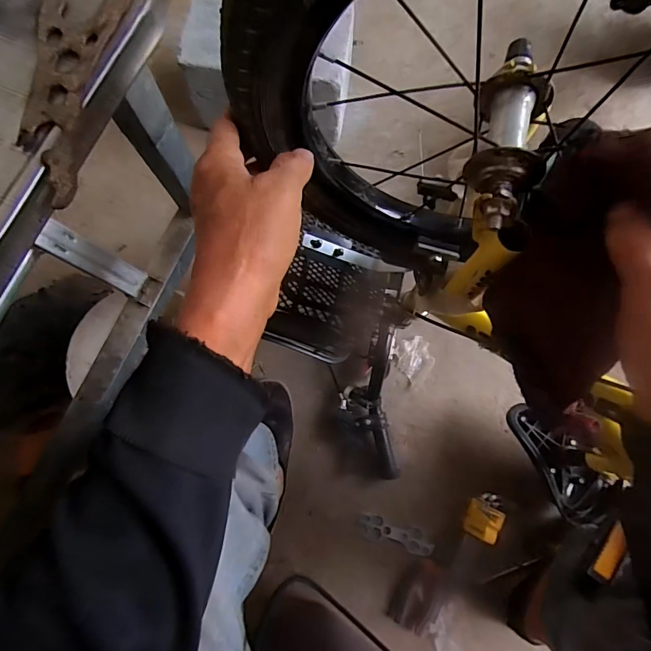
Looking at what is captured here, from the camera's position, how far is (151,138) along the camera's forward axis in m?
0.330

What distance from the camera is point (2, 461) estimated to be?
2.388 feet

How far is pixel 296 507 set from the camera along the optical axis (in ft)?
2.301

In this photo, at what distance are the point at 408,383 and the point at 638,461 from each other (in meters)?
0.503

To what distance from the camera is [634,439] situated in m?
0.256

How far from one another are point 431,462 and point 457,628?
0.807 feet

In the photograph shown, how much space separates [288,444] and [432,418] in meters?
0.257

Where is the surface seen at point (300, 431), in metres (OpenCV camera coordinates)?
(-0.043, 0.180, 0.716)

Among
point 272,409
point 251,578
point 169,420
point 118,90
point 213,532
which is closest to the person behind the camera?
point 169,420

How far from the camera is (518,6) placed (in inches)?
35.94

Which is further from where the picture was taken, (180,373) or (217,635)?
(217,635)

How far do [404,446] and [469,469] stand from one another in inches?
4.53

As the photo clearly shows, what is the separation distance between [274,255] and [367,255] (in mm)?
278

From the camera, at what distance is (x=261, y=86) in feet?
0.749

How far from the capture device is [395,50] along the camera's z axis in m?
0.891

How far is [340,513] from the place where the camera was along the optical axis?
710 millimetres

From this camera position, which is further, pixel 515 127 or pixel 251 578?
pixel 251 578

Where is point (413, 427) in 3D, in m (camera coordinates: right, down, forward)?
(0.154, 0.179, 0.750)

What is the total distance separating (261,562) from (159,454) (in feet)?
0.607

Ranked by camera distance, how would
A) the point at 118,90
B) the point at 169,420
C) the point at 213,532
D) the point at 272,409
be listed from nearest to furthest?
the point at 169,420 < the point at 213,532 < the point at 118,90 < the point at 272,409

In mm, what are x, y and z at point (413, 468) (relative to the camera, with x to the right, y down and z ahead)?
(151, 245, 735)

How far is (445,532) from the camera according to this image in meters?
0.714

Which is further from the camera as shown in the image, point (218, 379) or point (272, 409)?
point (272, 409)
